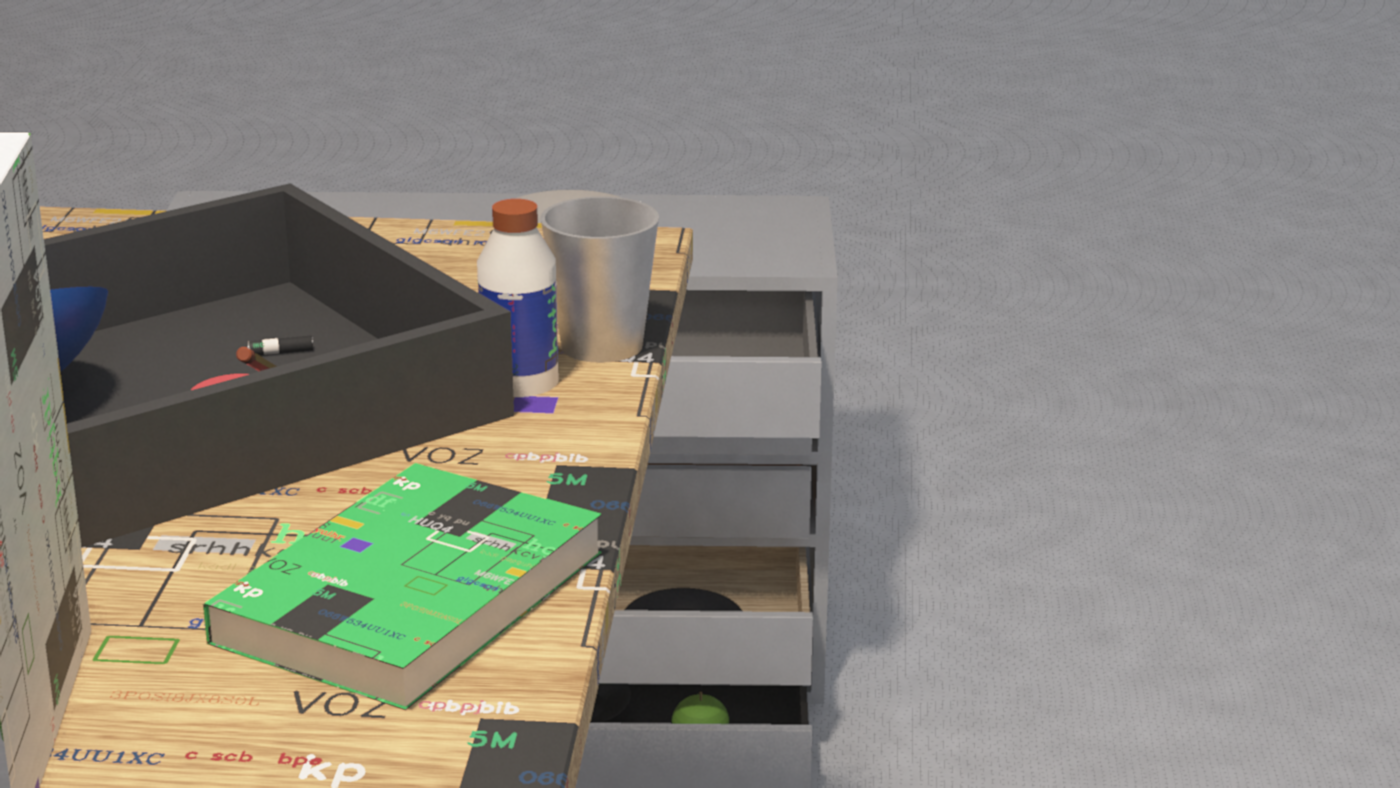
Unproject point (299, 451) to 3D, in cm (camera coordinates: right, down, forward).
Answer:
(-24.8, 3.6, 145.3)

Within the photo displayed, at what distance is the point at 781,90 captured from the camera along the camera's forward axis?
195.26 inches

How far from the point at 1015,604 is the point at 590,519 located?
1729mm

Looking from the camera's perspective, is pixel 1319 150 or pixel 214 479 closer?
pixel 214 479

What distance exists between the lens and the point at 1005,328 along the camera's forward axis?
382.1 cm

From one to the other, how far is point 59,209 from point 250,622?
73.8cm

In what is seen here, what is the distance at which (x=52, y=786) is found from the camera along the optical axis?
116.1cm

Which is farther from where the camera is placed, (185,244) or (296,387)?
(185,244)

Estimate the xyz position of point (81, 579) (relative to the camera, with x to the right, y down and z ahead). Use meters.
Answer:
(-0.335, 0.100, 1.271)

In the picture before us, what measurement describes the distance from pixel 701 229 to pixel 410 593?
1.455 metres

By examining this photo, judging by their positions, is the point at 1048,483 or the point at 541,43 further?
the point at 541,43

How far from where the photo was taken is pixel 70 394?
5.143 feet

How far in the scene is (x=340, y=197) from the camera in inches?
109.78

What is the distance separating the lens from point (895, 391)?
11.808 ft

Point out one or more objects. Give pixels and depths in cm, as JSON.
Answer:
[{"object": "battery", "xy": [281, 345], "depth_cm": 162.4}, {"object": "book", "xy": [403, 584], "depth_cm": 129.2}]

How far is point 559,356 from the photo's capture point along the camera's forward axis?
1.635 metres

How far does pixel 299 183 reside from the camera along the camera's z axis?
14.528 ft

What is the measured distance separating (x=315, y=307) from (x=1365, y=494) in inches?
79.20
